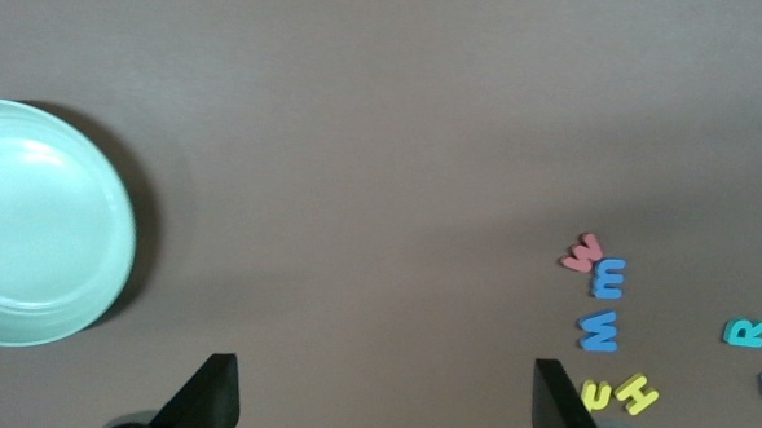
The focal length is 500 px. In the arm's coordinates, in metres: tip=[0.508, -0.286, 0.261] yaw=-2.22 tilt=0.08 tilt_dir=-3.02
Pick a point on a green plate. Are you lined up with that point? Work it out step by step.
Green plate: pixel (67, 223)
Spot straight below the gripper: (388, 219)
Offset right in the image ≈ -0.263 m
Offset up in the image ≈ 0.006 m
Image right, in the arm's axes = (cos(yaw), sin(yaw)) = (cos(-2.22), sin(-2.22)) = (-0.605, -0.797)
Image up, in the arm's axes = (-sin(yaw), cos(yaw)) = (0.797, -0.605)
Move = offset right × image right + offset up × image up = -0.263 × (-0.605, -0.797) + 0.006 × (0.797, -0.605) = (0.164, 0.206) m
Target = tip + move = (0.508, -0.286) + (0.164, 0.206) = (0.672, -0.080) m
Length of the move = √(0.164² + 0.206²) = 0.263 m
Lined up (within 0.02 m)? 0.263 ≥ 0.02, so no
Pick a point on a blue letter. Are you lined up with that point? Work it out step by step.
Blue letter: pixel (599, 336)
Spot straight below the gripper: (388, 219)
Offset right in the image ≈ 0.189 m
Offset up in the image ≈ -0.114 m
Image right, in the arm's axes = (cos(yaw), sin(yaw)) = (cos(-2.22), sin(-2.22)) = (-0.605, -0.797)
Image up, in the arm's axes = (-sin(yaw), cos(yaw)) = (0.797, -0.605)
Move = offset right × image right + offset up × image up = 0.189 × (-0.605, -0.797) + (-0.114) × (0.797, -0.605) = (-0.205, -0.082) m
Target = tip + move = (0.508, -0.286) + (-0.205, -0.082) = (0.303, -0.368) m
Length of the move = √((-0.205)² + (-0.082)²) = 0.221 m
Lined up (within 0.02 m)? 0.221 ≥ 0.02, so no
